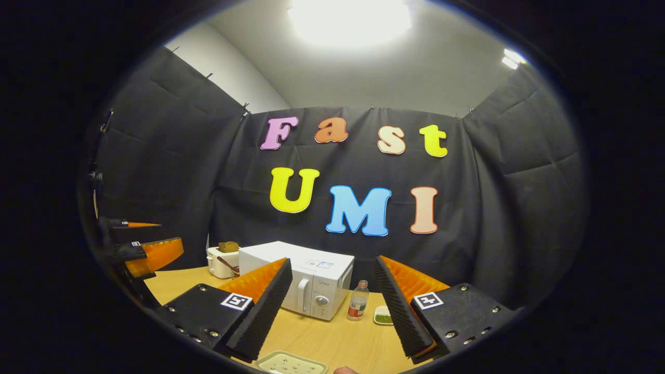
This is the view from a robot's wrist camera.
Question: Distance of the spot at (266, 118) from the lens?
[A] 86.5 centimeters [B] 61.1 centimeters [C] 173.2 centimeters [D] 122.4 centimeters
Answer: [D] 122.4 centimeters

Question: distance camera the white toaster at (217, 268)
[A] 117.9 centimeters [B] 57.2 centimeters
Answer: [B] 57.2 centimeters

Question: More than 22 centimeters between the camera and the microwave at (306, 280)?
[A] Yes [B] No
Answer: [A] Yes

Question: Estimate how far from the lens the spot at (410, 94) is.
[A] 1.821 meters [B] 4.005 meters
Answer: [A] 1.821 meters

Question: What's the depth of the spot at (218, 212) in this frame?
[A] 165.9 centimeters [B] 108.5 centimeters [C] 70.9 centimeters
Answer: [B] 108.5 centimeters

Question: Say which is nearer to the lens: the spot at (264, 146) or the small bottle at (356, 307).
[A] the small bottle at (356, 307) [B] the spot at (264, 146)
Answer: [A] the small bottle at (356, 307)

